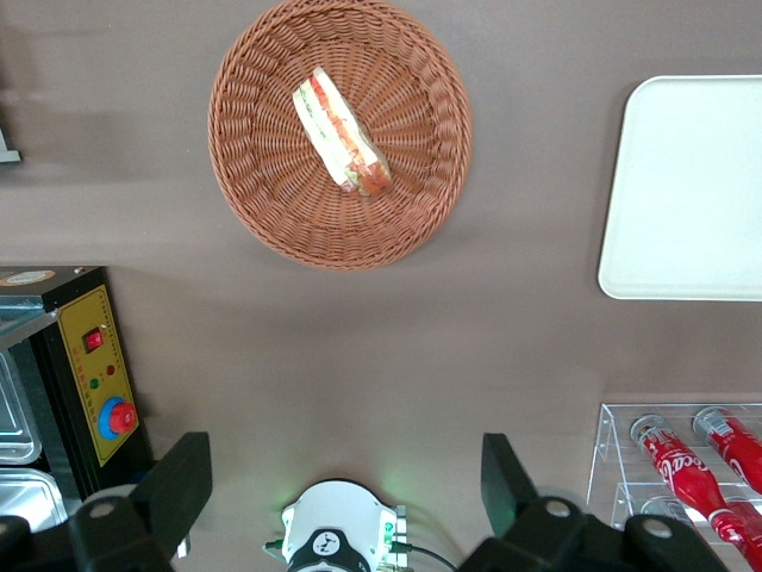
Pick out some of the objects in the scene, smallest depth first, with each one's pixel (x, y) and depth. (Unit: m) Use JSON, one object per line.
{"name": "wrapped sandwich", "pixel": [349, 156], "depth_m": 0.453}
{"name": "brown wicker basket", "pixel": [412, 100], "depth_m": 0.528}
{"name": "red soda bottle", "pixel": [685, 474], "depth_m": 0.545}
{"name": "black yellow machine", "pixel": [72, 428], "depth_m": 0.562}
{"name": "white tray", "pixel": [685, 219], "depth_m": 0.570}
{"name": "red soda bottle", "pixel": [717, 427], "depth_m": 0.617}
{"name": "clear acrylic box", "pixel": [622, 479], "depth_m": 0.706}

